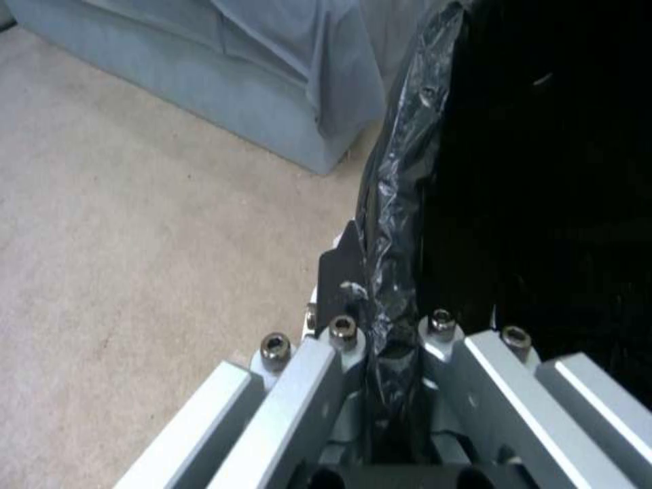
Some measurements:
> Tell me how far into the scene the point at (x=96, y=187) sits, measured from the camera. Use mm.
Around 745 mm
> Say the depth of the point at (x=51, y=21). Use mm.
Around 1031 mm
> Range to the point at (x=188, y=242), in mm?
Around 648 mm
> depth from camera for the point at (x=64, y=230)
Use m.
Around 0.678 m
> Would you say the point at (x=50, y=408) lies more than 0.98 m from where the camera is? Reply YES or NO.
NO
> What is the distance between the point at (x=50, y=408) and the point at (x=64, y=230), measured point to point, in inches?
Around 12.2 in
